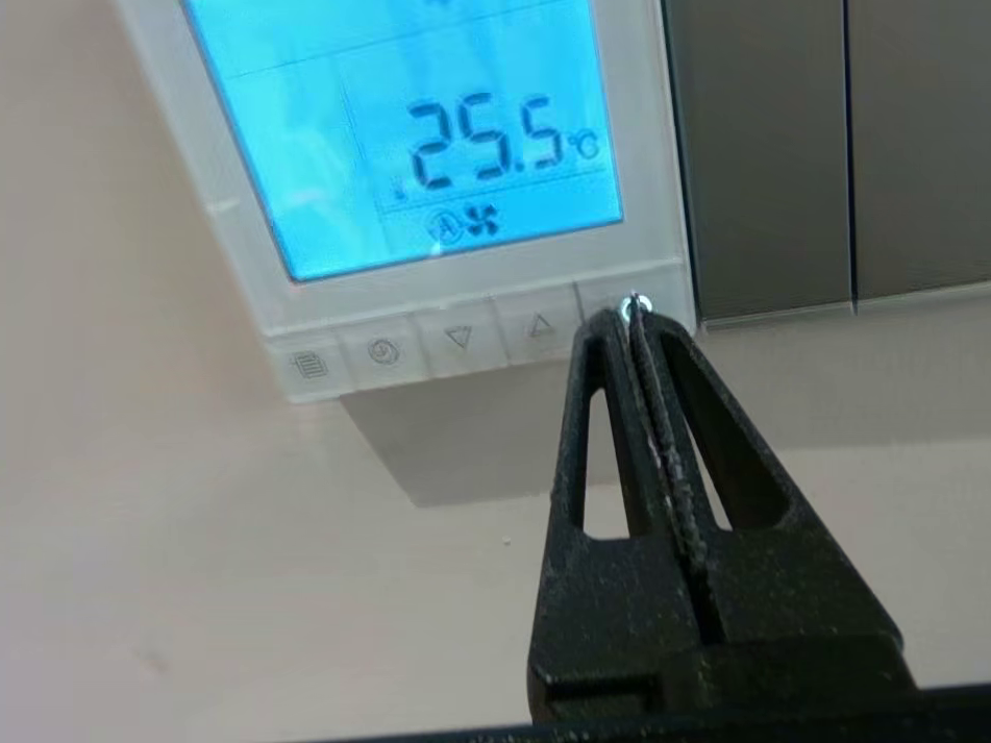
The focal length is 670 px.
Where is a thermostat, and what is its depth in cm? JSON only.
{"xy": [426, 131], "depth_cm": 11.2}
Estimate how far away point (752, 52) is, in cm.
10.7
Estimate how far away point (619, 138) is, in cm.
11.1
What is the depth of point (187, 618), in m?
0.193
